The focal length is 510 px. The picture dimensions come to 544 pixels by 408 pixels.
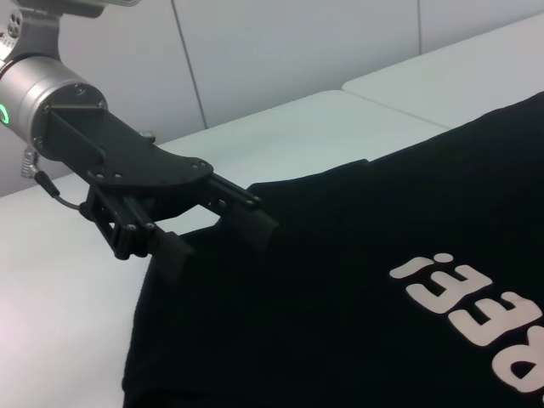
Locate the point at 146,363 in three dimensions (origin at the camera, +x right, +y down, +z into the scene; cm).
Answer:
(-8.5, 10.3, 33.8)

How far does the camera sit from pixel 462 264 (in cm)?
37.6

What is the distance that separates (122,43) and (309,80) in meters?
0.289

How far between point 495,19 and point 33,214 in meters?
0.796

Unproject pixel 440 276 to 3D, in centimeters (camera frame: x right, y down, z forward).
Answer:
(11.7, 5.0, 36.9)

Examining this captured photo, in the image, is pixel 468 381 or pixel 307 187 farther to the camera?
pixel 307 187

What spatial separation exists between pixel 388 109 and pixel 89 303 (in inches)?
17.21

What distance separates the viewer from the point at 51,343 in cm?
37.9

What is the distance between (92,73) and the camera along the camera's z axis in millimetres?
645

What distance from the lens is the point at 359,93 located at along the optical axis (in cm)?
74.2

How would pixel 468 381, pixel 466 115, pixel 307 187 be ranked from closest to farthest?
pixel 468 381 < pixel 307 187 < pixel 466 115

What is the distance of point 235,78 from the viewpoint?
0.744 meters

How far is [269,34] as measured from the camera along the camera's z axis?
744mm

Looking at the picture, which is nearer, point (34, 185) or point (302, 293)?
point (302, 293)

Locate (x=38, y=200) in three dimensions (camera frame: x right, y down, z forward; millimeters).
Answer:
(-281, -7, 614)

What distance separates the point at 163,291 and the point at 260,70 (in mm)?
456

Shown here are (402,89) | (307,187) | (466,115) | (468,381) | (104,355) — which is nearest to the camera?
(468,381)

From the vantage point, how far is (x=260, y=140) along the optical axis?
0.655 metres

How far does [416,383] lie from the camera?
0.296m

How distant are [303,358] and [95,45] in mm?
484

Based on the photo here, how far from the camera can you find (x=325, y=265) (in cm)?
40.2

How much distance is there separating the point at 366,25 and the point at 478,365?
24.94 inches

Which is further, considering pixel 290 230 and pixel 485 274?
pixel 290 230
